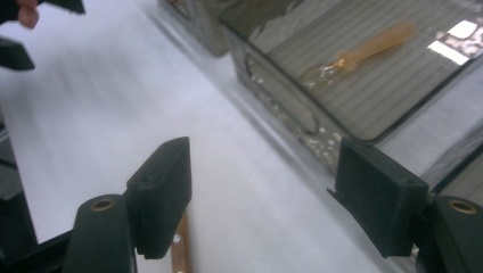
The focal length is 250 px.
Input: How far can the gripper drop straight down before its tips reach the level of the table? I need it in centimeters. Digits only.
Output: 10.5
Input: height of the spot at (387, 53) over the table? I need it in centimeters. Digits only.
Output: 0.0
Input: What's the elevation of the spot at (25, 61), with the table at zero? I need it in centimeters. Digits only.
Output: 10.1
